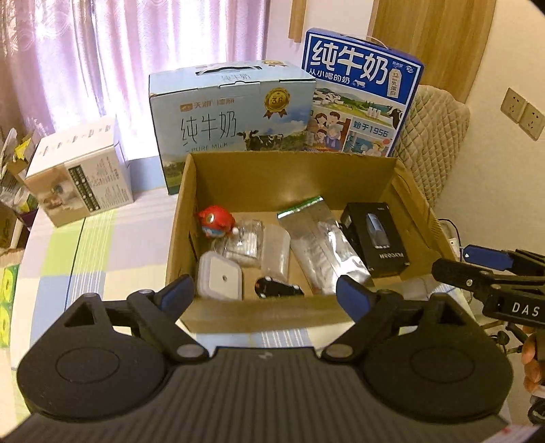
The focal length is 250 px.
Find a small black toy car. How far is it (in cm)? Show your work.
Pixel: (278, 288)
Opposite edges: (254, 288), (297, 285)
Span in pixels = √((297 − 254)² + (288 − 285)²) = 43 px
True span ≈ 5.8 cm
Distance = focal length × true span / span in pixels = 250 × 5.8 / 43 = 33.7 cm
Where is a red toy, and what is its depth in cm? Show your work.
Pixel: (216, 223)
Opposite edges: (208, 206), (224, 235)
Span in pixels = √((224 − 208)² + (235 − 206)²) = 33 px
True span ≈ 4.6 cm
Distance = focal length × true span / span in pixels = 250 × 4.6 / 33 = 34.8 cm
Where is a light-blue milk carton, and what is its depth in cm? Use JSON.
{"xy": [232, 122], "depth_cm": 38.7}
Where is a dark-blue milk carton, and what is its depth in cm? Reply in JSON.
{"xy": [361, 92], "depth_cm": 41.5}
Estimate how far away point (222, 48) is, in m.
1.044
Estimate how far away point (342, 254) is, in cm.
33.4
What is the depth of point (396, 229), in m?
0.384
